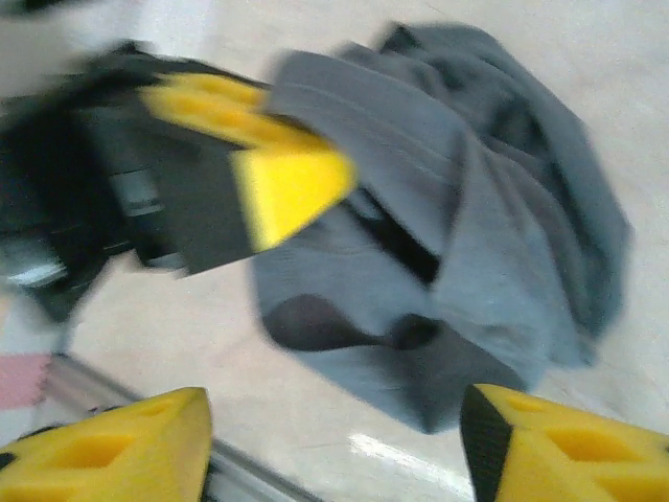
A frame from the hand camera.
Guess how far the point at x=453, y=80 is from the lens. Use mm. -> That's 306mm.
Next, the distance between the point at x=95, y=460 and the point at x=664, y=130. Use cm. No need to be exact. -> Estimated: 34cm.
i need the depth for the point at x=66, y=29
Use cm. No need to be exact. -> 59cm from the camera.
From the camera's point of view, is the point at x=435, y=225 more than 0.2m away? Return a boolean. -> false
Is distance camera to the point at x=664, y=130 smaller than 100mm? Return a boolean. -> false
